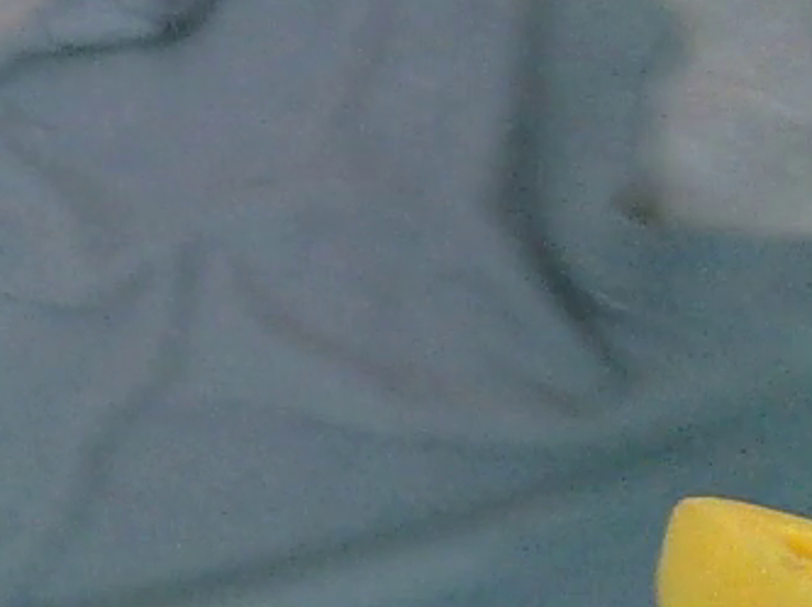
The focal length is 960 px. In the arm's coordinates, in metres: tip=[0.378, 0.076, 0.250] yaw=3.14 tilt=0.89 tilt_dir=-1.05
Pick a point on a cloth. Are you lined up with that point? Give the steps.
Cloth: pixel (262, 362)
Where the gripper would land if lowered straight down: (682, 489)
Offset right in the image ≈ -0.147 m
Offset up in the image ≈ 0.046 m
Image right, in the arm's axes = (cos(yaw), sin(yaw)) = (cos(3.14), sin(3.14)) = (-1.000, 0.002)
Image up, in the arm's axes = (-sin(yaw), cos(yaw)) = (-0.002, -1.000)
Move = offset right × image right + offset up × image up = -0.147 × (-1.000, 0.002) + 0.046 × (-0.002, -1.000) = (0.147, -0.046) m
New position = tip + move = (0.378, 0.076) + (0.147, -0.046) = (0.525, 0.030) m
Distance to move = √(0.147² + (-0.046)²) = 0.154 m
Lined up (within 0.02 m)? 0.154 ≥ 0.02, so no
